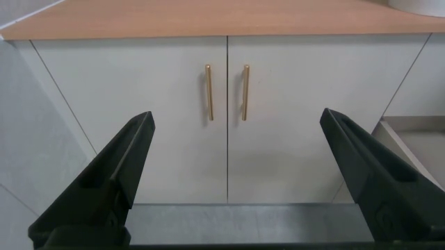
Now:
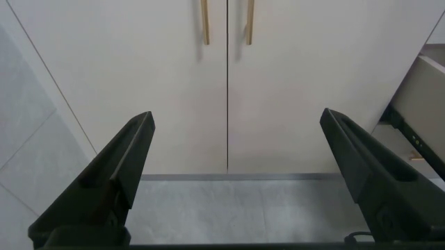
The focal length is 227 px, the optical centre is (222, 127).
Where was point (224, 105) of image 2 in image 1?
[224, 155]
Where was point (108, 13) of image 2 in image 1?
[135, 98]
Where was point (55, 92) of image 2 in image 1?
[88, 148]
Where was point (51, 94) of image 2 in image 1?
[83, 149]
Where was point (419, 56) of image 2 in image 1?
[380, 121]
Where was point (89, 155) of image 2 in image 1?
hidden
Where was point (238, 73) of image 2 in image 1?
[236, 135]
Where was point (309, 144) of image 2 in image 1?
[295, 181]
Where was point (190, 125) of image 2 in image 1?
[196, 168]
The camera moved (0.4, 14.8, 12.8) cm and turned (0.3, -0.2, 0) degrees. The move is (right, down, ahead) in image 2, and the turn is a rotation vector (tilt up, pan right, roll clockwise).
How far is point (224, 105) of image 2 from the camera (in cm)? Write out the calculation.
Same point in image 1: (224, 155)
Lens distortion: small
Corrected for the turn = (224, 155) rotated by (-0.3, 0.2, 0) degrees = (225, 156)
Disparity in y = 156 − 105 = 51 px
Pixels from centre = 156 − 127 = 29 px
Depth = (focal length × move down − pixels from centre × move ahead) / disparity = (227 × 14.8 − 29 × 12.8) / 51 = (3359.6 − 371.2) / 51 = 2988.4 / 51 = 58.6 cm
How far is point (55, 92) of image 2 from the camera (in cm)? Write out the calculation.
Same point in image 1: (88, 148)
Lens distortion: small
Corrected for the turn = (88, 148) rotated by (-0.3, 0.2, 0) degrees = (89, 149)
Disparity in y = 149 − 92 = 57 px
Pixels from centre = 149 − 127 = 22 px
Depth = (focal length × move down − pixels from centre × move ahead) / disparity = (227 × 14.8 − 22 × 12.8) / 57 = (3359.6 − 281.6) / 57 = 3078 / 57 = 54.0 cm
